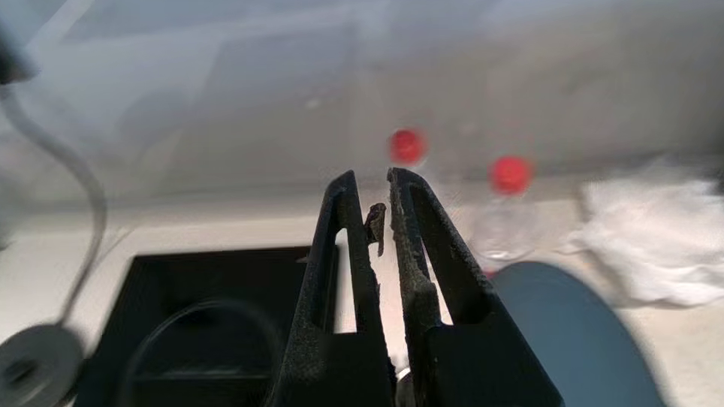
<question>Is the point at x=507, y=79 further back in the scene than the point at x=315, y=145? Yes or no?</question>
<answer>No.</answer>
<question>Could you estimate how far the point at x=149, y=119 is from the camera?</question>
<answer>About 579 mm.</answer>
<question>The point at x=669, y=330 closer than the point at x=662, y=161? Yes or no?</question>
<answer>Yes.</answer>
<question>Estimate the camera's range to the point at x=328, y=137.</question>
<answer>About 589 mm.</answer>
<question>If I drew a straight line from the point at x=507, y=79 to the point at x=149, y=119, how long would it be?</question>
<answer>About 419 mm.</answer>
<question>Can you tell how far the point at x=641, y=322 is from the camera?</question>
<answer>About 518 mm.</answer>
